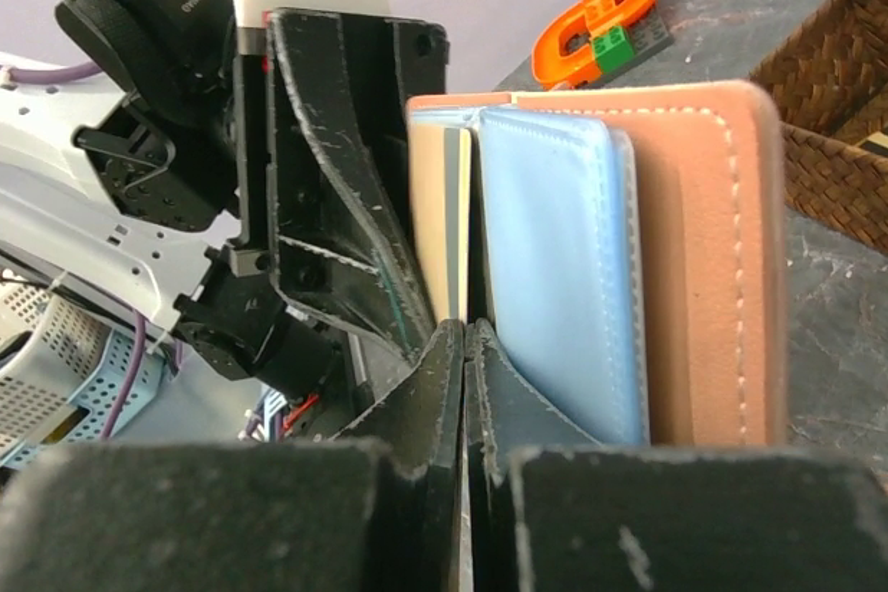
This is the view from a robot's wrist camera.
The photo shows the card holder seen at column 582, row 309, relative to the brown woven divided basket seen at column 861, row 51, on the left.
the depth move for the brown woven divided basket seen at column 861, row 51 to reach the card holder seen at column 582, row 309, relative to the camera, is closer
